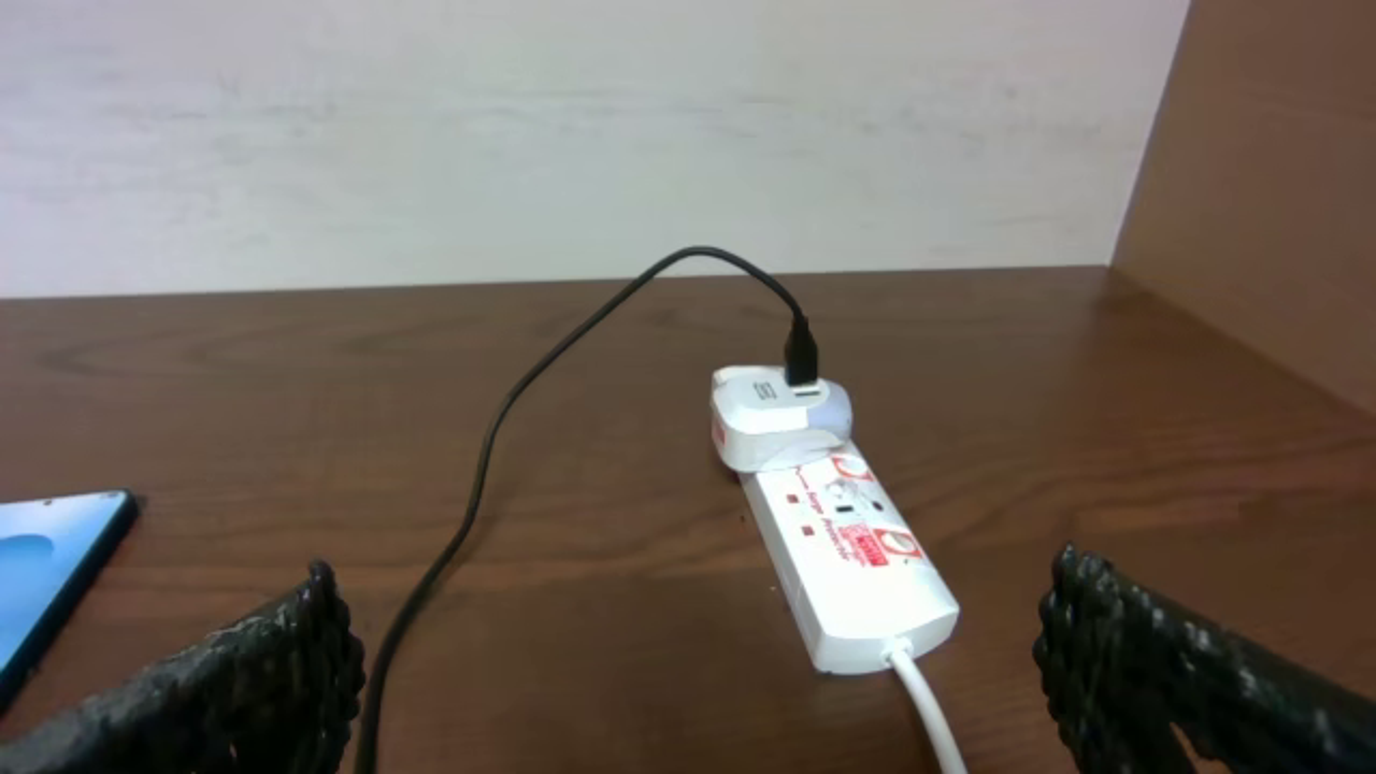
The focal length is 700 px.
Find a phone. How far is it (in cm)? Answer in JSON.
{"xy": [65, 529], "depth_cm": 32.5}
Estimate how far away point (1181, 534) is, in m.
0.370
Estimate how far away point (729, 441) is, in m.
0.351
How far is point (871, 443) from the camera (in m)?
0.427
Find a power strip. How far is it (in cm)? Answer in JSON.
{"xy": [871, 603], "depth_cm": 28.6}
